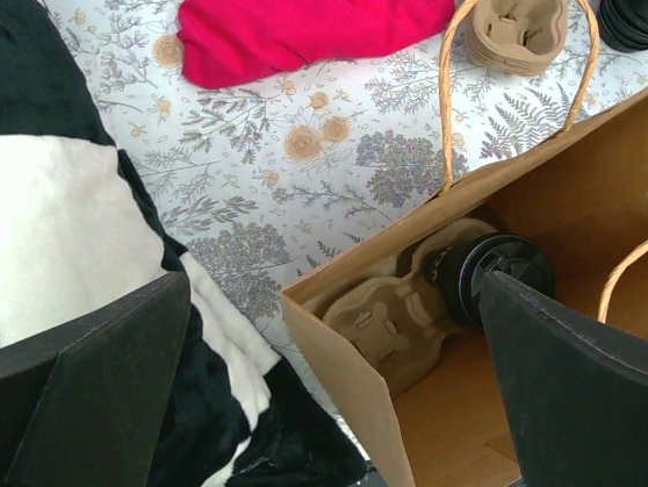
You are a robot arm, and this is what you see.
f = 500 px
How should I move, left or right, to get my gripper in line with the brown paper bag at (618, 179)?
right
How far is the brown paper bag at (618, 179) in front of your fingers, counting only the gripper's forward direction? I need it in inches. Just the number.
5.8
